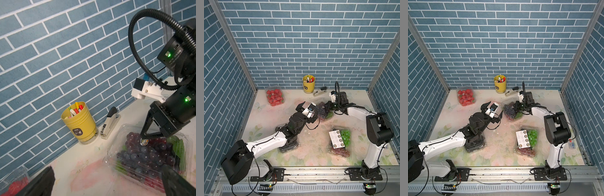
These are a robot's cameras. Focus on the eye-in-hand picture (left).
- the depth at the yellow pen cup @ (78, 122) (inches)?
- 17.2 in
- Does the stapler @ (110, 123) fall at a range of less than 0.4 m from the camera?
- no
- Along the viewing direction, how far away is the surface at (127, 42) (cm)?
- 55.6 cm
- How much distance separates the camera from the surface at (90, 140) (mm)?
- 484 mm
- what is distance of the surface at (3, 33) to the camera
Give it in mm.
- 398 mm
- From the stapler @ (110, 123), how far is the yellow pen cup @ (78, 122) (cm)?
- 14.5 cm
